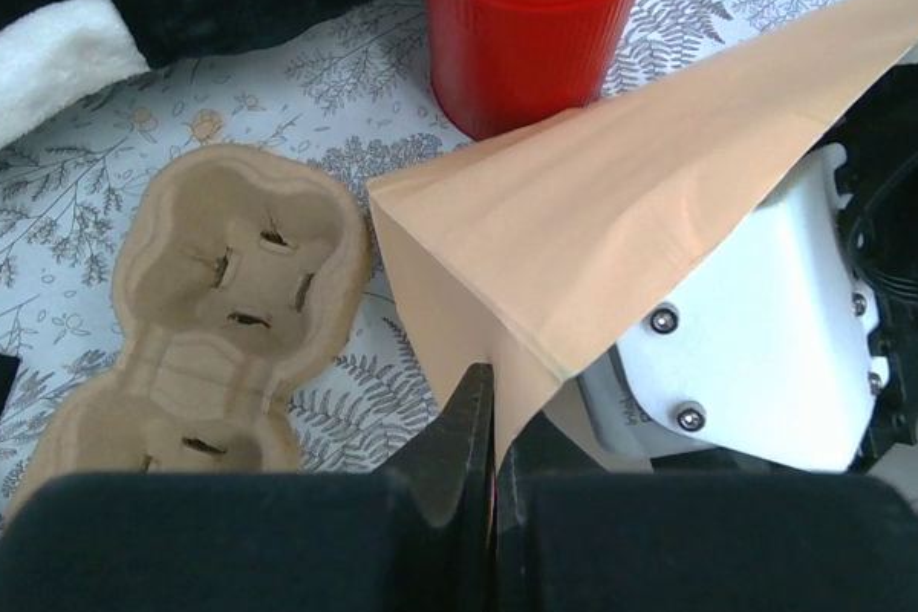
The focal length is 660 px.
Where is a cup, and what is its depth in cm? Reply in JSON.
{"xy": [525, 28], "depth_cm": 28.3}
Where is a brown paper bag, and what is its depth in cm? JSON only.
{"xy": [687, 158], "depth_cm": 13.1}
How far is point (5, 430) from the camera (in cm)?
34.1
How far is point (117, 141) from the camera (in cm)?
38.1
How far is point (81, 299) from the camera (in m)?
0.359
